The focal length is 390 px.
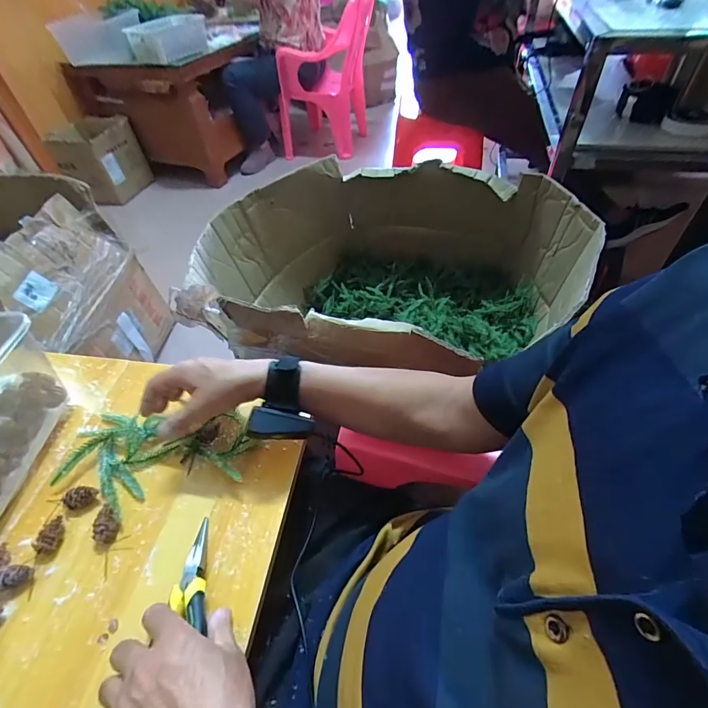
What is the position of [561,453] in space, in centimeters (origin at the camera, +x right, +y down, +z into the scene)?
(13.4, 6.4, 25.5)

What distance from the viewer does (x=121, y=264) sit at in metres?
1.09

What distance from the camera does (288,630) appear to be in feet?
1.32

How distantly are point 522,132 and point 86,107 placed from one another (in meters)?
2.08

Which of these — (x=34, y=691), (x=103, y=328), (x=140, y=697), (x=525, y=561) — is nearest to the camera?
(x=525, y=561)

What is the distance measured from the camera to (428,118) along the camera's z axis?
1157 millimetres

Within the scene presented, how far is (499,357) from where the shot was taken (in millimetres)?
902

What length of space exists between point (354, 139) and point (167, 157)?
1.02m

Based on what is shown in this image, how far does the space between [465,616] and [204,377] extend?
0.32 meters

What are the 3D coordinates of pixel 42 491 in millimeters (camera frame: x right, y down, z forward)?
(-359, 158, 454)

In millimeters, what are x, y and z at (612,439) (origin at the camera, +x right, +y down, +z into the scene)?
(149, 49, 227)

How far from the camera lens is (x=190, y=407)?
1.374ft

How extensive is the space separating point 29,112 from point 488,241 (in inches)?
81.69

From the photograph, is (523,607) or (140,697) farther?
(140,697)

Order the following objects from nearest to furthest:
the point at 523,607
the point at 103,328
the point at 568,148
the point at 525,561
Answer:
the point at 523,607 < the point at 525,561 < the point at 568,148 < the point at 103,328

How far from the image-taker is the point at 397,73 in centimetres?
238.5

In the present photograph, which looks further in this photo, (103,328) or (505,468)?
(103,328)

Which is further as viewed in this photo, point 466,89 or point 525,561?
point 466,89

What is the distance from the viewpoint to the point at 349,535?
0.48 m

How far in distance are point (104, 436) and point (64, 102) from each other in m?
2.17

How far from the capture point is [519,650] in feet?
0.70

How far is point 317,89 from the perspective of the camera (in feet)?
6.46

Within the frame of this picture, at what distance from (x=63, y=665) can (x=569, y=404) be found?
48.0cm
